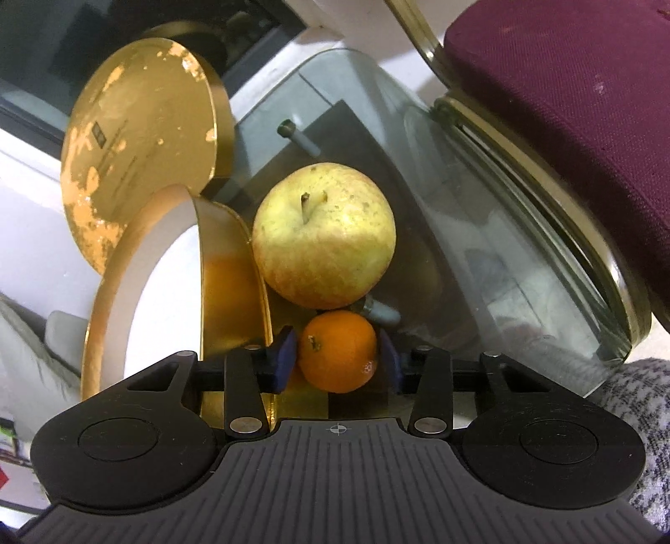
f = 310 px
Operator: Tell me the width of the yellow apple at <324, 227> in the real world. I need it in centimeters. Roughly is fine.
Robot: Something like 7 cm.
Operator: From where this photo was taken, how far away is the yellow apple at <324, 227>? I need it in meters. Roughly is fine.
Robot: Maybe 0.13 m.
